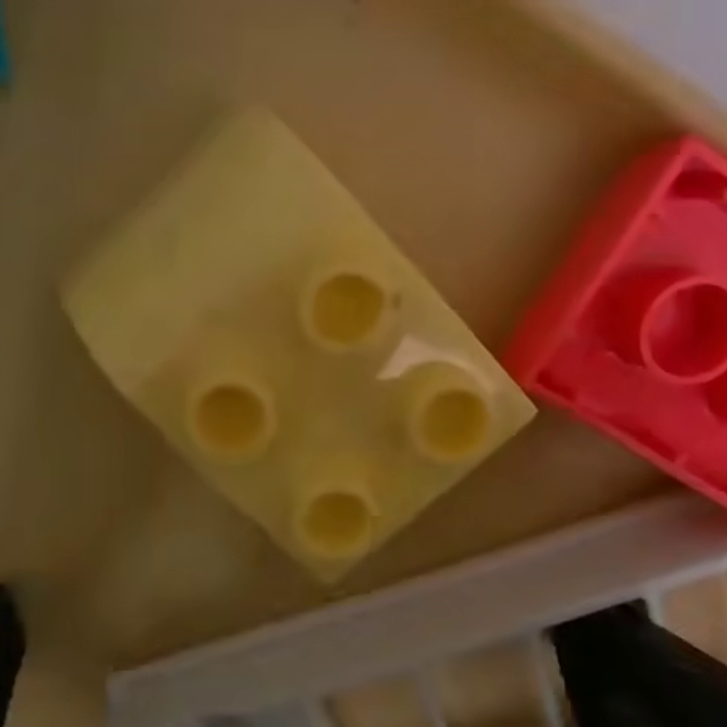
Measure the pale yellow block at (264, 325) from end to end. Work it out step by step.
Real size ≈ 5.0 cm
Opposite edges: (148, 199), (427, 501)
Apparent size = √((427 − 148)² + (501 − 199)²) = 411 px
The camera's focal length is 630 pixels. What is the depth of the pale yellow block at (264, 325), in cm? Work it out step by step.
Distance = focal length × real size / apparent size = 630 × 5.0 / 411 = 7.7 cm
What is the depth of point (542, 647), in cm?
9.6
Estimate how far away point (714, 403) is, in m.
0.082
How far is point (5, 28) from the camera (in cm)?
7.5
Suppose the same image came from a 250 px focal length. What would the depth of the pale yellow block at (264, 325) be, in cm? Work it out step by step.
Distance = focal length × real size / apparent size = 250 × 5.0 / 411 = 3.0 cm
